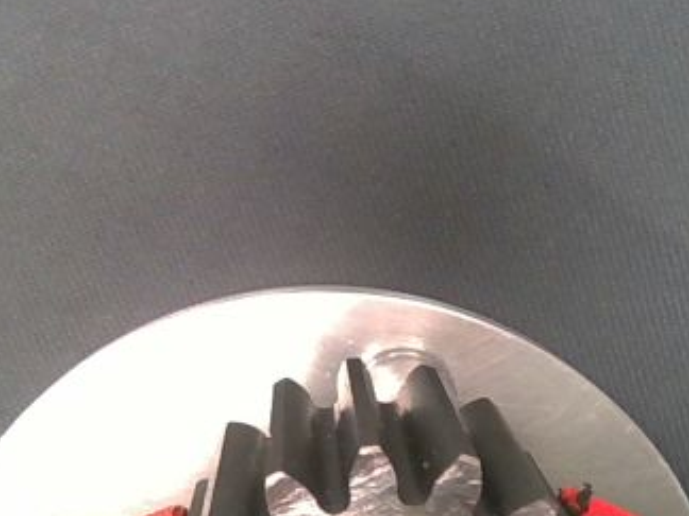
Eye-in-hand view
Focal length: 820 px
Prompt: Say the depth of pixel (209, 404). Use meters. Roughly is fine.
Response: 0.13

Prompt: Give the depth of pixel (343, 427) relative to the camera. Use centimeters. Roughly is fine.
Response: 8

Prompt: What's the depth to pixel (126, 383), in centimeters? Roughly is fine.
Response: 13

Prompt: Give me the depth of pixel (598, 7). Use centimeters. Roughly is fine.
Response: 13

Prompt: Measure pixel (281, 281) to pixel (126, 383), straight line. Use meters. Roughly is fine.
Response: 0.03

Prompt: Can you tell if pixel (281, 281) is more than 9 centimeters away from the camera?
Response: yes

